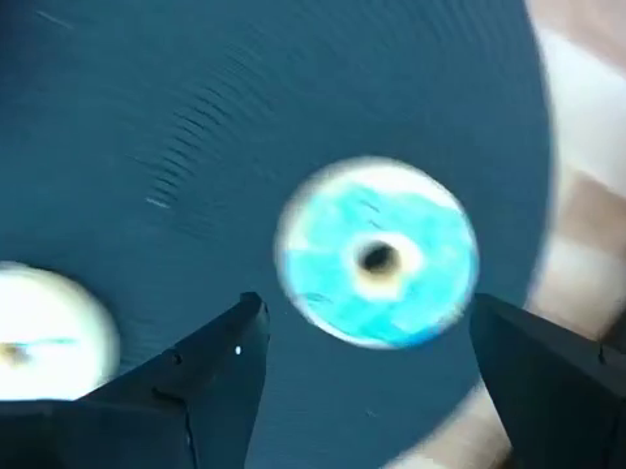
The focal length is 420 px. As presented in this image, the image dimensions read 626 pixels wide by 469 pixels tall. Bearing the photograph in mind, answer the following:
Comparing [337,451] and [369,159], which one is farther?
[337,451]

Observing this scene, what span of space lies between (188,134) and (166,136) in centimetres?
1.0

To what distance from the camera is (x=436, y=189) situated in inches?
6.81

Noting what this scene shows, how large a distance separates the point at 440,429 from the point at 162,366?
0.213 meters

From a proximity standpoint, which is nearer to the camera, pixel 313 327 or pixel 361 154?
pixel 361 154

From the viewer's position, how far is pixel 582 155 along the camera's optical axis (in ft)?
0.622

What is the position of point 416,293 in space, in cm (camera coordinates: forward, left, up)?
(18.1, -4.5, -2.6)

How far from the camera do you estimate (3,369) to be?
0.666 feet

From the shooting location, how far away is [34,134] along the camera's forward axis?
19.9 centimetres

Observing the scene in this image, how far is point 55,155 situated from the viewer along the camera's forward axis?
20.1cm

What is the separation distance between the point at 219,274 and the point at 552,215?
16.5 centimetres

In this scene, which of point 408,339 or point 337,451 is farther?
point 337,451

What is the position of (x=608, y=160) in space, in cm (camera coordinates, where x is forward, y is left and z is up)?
(19.0, -13.7, 3.4)

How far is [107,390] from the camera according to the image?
62 millimetres

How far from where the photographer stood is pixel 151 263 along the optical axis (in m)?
0.215

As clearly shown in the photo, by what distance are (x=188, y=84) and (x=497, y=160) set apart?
0.468 ft

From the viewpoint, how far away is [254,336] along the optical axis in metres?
0.091

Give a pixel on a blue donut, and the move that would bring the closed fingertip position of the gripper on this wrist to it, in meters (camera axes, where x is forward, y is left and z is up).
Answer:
[377,254], offset (0.074, -0.014, 0.011)
